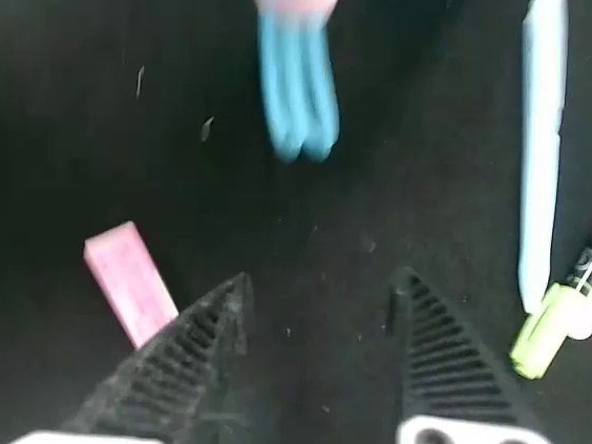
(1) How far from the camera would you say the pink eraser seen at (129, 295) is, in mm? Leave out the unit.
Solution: 160
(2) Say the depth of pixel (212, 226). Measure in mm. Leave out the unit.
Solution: 173
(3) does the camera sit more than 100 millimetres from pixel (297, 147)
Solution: yes
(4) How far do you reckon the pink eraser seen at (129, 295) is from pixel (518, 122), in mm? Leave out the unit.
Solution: 176
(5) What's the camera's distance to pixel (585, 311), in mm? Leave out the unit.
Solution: 212
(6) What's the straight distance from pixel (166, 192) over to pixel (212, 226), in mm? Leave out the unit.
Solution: 20
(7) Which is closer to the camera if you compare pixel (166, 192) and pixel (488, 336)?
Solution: pixel (166, 192)
